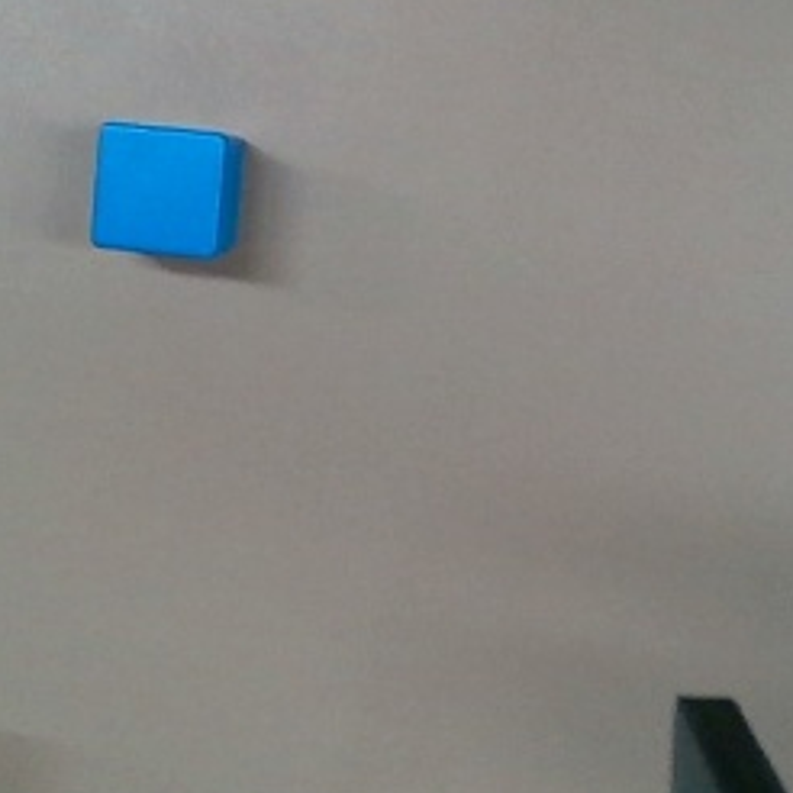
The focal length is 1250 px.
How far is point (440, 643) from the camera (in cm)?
54.3
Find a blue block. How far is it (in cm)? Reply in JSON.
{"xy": [169, 185], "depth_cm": 48.0}
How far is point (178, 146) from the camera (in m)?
0.479
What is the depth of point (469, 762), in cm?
54.7
